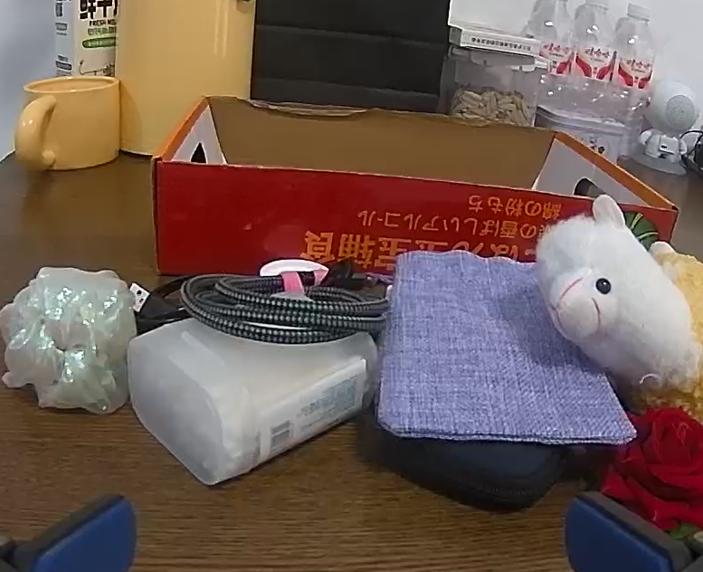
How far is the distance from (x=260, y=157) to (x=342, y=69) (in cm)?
22.6

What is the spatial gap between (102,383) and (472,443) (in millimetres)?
150

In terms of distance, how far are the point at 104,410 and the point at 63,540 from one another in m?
0.175

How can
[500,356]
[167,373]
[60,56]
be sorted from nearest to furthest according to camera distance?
[167,373], [500,356], [60,56]

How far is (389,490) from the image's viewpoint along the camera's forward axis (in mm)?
250

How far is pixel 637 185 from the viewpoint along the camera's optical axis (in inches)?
17.88

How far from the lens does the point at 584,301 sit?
0.838ft

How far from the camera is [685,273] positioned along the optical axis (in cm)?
30.8

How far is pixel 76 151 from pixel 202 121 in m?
0.146

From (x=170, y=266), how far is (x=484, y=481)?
0.237 meters

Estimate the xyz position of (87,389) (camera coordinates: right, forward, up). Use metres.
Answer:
(-0.108, 0.260, -0.041)

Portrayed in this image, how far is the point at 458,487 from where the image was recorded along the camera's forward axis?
0.792 ft

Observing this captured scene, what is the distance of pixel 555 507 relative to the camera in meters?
0.247

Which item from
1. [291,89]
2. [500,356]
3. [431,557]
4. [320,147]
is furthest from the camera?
[291,89]

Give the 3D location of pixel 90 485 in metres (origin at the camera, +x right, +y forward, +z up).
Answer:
(-0.098, 0.233, -0.074)

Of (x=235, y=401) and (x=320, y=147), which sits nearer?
(x=235, y=401)

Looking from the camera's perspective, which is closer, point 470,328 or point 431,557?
point 431,557

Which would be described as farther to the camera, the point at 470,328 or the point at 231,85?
the point at 231,85

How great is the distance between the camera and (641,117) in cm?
88.5

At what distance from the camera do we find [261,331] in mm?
253

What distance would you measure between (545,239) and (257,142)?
0.365 meters

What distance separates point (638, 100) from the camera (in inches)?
33.83

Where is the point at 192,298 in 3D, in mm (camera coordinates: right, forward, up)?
(-65, 273, -5)
